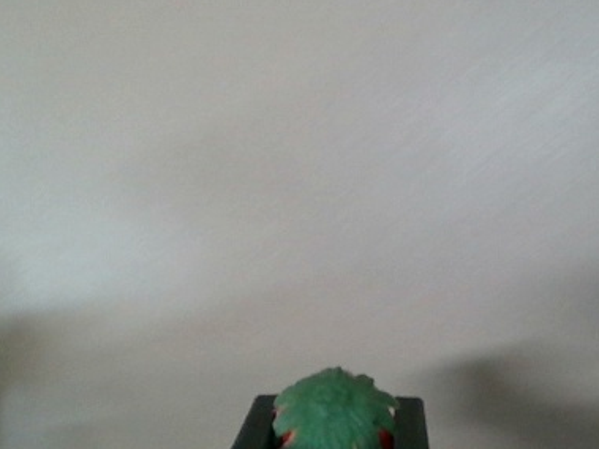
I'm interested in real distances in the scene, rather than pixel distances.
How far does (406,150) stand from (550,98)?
5.1 cm

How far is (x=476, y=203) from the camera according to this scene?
19.8 centimetres

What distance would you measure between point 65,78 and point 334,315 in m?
0.17

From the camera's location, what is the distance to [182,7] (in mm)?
261

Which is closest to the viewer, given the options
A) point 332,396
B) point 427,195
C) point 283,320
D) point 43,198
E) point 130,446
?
point 332,396

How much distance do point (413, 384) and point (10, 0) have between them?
26.9 centimetres

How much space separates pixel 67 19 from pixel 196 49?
3.17 inches

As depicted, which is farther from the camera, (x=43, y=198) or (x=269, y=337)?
(x=43, y=198)

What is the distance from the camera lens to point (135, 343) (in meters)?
0.29

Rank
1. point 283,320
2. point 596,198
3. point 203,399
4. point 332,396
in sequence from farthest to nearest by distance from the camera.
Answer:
point 203,399
point 283,320
point 596,198
point 332,396

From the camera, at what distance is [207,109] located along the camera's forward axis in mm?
257

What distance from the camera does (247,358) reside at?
25.3 centimetres

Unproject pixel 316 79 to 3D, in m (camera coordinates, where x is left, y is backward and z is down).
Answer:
(-0.007, -0.229, -0.054)

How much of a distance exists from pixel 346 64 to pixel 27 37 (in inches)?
7.02

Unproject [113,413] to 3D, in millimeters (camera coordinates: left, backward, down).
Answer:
(85, -297, 87)

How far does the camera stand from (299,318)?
23.8cm

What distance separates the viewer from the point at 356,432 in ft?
0.46

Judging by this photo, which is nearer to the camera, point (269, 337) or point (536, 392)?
point (536, 392)

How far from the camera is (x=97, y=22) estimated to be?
0.29m

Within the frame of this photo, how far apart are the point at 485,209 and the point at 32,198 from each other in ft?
0.74

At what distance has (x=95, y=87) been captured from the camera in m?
0.29

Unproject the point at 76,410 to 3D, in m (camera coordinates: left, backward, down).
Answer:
(0.105, -0.311, 0.089)
